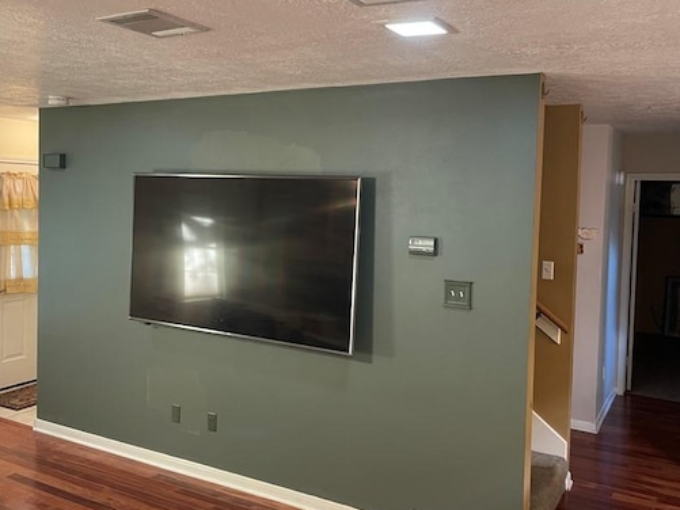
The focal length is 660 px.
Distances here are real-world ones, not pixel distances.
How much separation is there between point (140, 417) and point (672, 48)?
3.74 meters

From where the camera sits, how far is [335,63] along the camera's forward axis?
291 centimetres

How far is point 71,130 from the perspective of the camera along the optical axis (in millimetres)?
4631

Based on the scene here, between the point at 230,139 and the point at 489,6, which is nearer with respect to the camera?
the point at 489,6

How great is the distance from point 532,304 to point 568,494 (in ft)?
5.33

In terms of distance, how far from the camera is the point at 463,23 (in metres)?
2.19

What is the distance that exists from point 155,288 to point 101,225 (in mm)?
713

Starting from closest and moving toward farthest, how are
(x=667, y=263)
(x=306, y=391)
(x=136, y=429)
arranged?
(x=306, y=391), (x=136, y=429), (x=667, y=263)

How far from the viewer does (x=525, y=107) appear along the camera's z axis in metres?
3.07

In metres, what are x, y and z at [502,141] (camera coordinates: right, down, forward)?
(0.78, -0.54, 3.14)

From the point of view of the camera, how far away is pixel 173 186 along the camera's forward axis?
160 inches

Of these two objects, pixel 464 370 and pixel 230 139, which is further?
pixel 230 139

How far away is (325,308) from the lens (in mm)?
3533

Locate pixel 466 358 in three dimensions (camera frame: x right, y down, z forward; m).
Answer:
(0.63, 0.52, 3.30)

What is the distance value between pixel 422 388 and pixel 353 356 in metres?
0.42

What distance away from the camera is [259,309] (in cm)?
376

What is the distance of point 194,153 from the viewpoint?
13.4ft

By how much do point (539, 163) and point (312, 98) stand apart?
129 cm

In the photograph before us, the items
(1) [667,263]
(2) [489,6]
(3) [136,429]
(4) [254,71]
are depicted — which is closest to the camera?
(2) [489,6]

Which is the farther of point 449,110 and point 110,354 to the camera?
point 110,354

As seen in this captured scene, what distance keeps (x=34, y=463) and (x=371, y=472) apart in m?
2.32

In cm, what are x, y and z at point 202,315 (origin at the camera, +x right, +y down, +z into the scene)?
(-83, 36, 399)

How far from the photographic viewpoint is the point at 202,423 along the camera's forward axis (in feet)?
13.7
